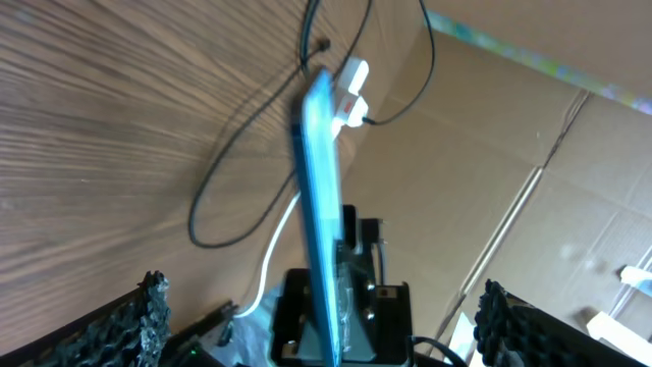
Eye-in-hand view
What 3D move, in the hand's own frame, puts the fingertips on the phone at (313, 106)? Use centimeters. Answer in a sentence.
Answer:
The three-part move needed to put the fingertips on the phone at (313, 106) is 0 cm left, 4 cm up and 5 cm forward.
